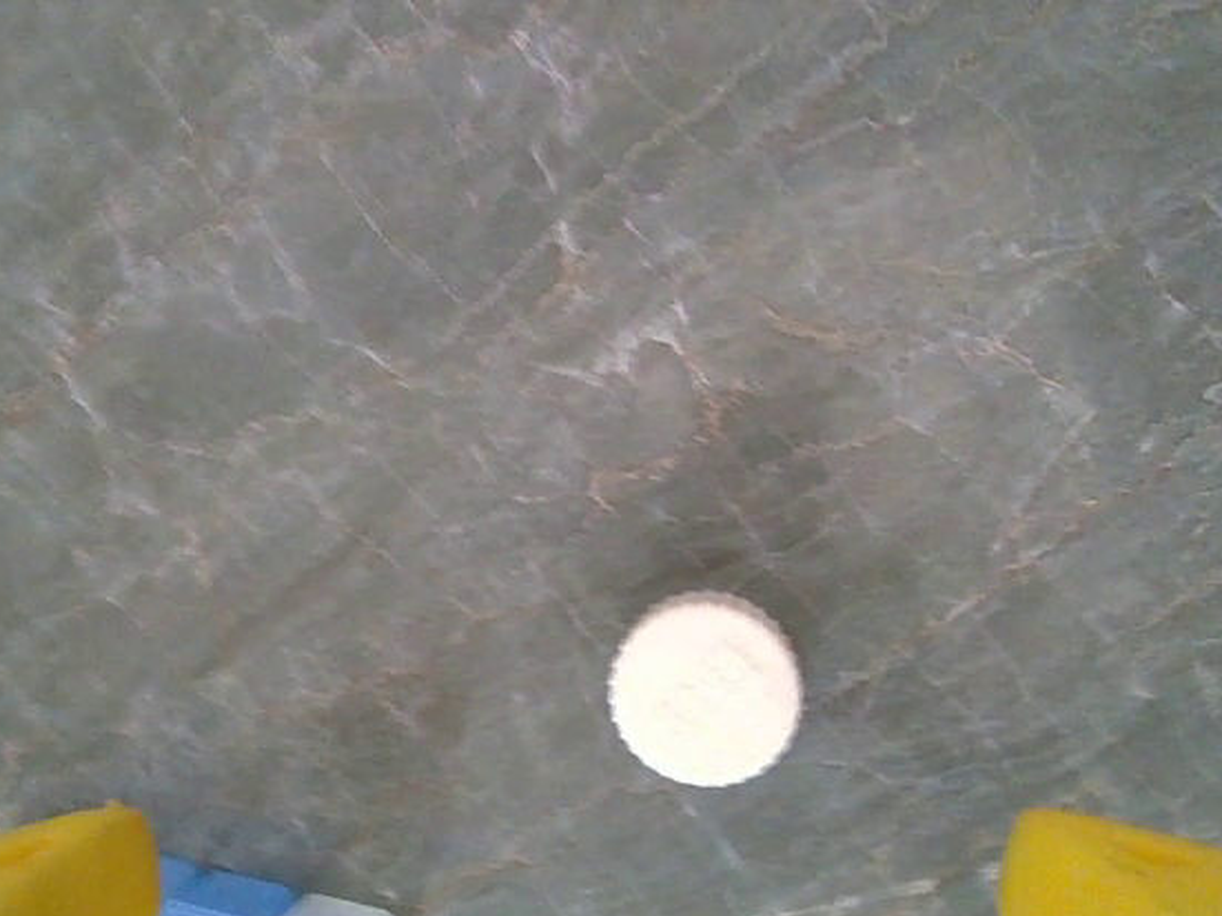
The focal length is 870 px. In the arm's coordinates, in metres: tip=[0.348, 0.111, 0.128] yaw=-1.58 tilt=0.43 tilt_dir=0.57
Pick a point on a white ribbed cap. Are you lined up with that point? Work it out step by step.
White ribbed cap: pixel (708, 693)
Spot straight below the gripper: (688, 647)
Error right in the picture ≈ 0.004 m
Error up in the picture ≈ -0.010 m
Picture right, in the arm's axes = (cos(yaw), sin(yaw)) = (cos(-1.58), sin(-1.58)) = (-0.009, -1.000)
Picture up, in the arm's axes = (-sin(yaw), cos(yaw)) = (1.000, -0.009)
Move = error right × picture right + error up × picture up = 0.004 × (-0.009, -1.000) + (-0.010) × (1.000, -0.009) = (-0.010, -0.004) m
New position = tip + move = (0.348, 0.111) + (-0.010, -0.004) = (0.338, 0.107) m
Length of the move = √((-0.010)² + (-0.004)²) = 0.011 m
Lined up (within 0.02 m)? 0.011 < 0.02, so yes
